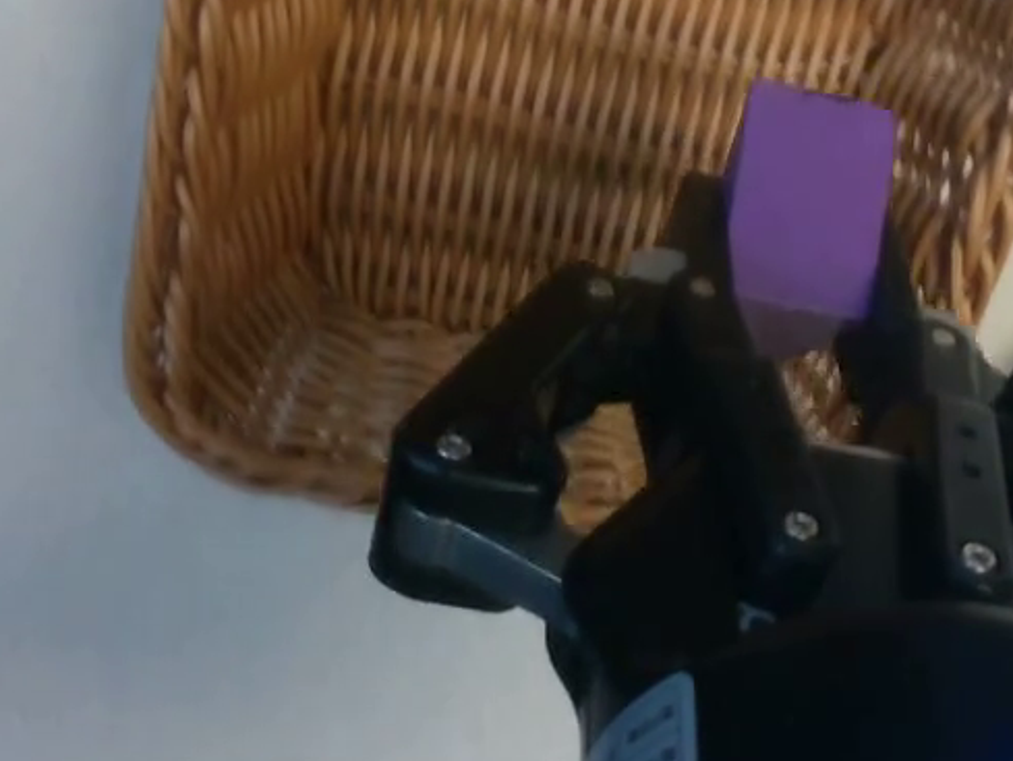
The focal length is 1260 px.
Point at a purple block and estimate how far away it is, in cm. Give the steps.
Location: (813, 218)
Edges: (727, 209), (881, 240)
Apparent span = √((881 − 727)² + (240 − 209)²) = 157 px
Real span ≈ 2.7 cm
Distance = focal length × real span / apparent span = 1260 × 2.7 / 157 = 21.7 cm
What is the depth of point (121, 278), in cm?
36.0
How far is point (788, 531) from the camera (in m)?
0.136
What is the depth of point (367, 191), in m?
0.331
